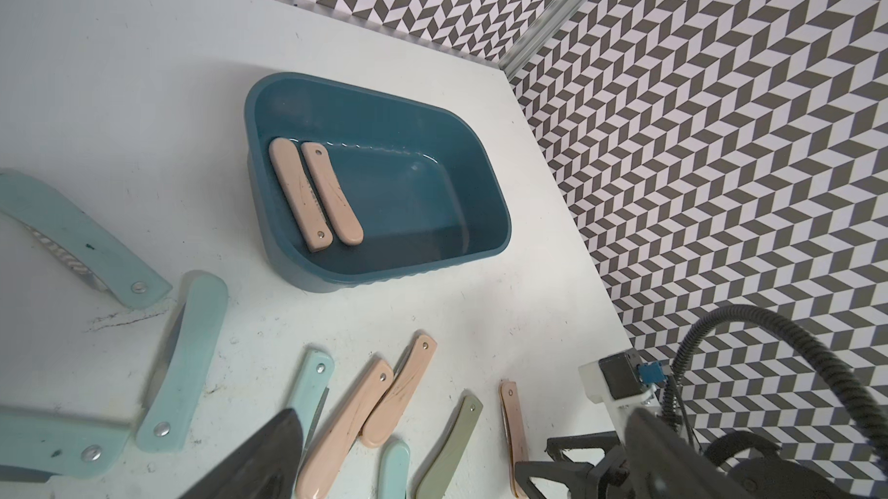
Q: On which side, left or right, of the fingers is the blue storage box near (379, 182)?
A: left
Q: How far must the end effector move forward until its tips are level with the blue storage box near (379, 182)?
A: 28.3 centimetres
